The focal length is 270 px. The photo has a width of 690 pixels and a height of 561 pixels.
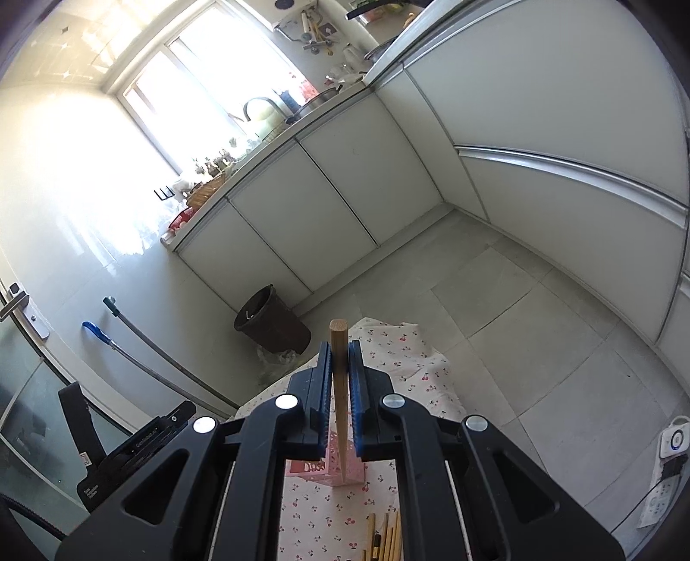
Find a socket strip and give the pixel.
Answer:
(671, 453)

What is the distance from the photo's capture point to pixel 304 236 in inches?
47.20

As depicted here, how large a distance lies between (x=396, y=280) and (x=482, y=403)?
2.263 feet

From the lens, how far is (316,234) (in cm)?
120.3

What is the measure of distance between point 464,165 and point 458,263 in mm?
379

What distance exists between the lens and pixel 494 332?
2.148 ft

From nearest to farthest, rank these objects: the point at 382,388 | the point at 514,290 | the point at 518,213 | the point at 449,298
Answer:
the point at 382,388
the point at 518,213
the point at 514,290
the point at 449,298

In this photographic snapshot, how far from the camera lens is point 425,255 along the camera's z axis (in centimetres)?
113.5

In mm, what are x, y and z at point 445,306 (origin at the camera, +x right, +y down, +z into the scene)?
(357, 72, 855)

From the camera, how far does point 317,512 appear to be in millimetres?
325

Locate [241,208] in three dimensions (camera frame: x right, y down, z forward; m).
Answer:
(-0.439, -0.343, 1.095)

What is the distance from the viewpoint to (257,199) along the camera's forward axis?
108.6 centimetres

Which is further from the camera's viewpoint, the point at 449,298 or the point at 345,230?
the point at 345,230

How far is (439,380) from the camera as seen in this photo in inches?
16.47

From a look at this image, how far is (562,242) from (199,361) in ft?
4.145

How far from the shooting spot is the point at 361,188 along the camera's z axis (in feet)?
3.672

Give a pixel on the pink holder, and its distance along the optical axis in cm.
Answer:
[328, 468], 29.0 cm

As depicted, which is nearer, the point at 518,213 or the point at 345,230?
the point at 518,213

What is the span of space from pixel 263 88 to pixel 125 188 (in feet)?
3.394
